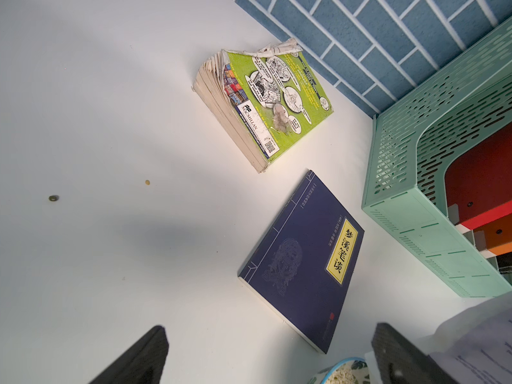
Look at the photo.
Tell me the along-axis distance from the gripper's tips to the dark blue book.
=> 13.6 centimetres
How far ahead of the fingertips is the yellow title label, measured along the gripper's pointing direction?
=> 19.2 centimetres
Tell me which way, left or right, the TCP should go for the dark blue book.
=> Right
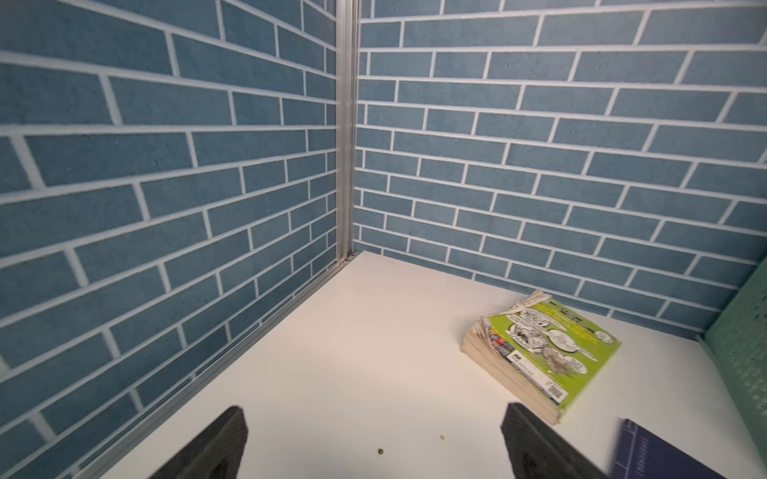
Tell me the along-axis distance from the gripper's tips to the dark blue book at 648,458.
=> 9.5 centimetres
How far ahead of the fingertips is the green picture-covered book at 536,345, measured along the gripper's pointing direction?
=> 20.8 centimetres
Tell me which way, left or right, the TCP should go for the green picture-covered book at 536,345.
=> Right
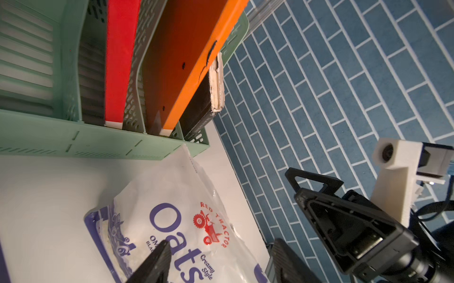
Tell me the along-axis distance from the gripper's tips to the orange folder.
=> 15.3 centimetres
How far ahead of the fingertips is the worn dark-spined book, measured along the gripper's pointing direction?
=> 18.0 centimetres
Tell me which way, left or right, the TCP should go for the worn dark-spined book.
=> Left
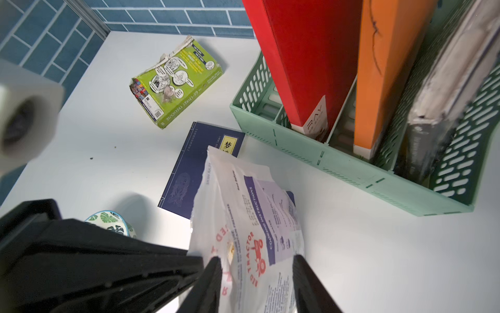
Tell me the along-axis distance from the gripper's tips to the leaf-patterned breakfast bowl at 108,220.
=> 18.4 centimetres
How far ahead of the fingertips is the dark blue book, measured along the gripper's pointing direction?
=> 30.8 centimetres
Tell me which way, left or right, the TCP should go for the leaf-patterned breakfast bowl.
=> Left
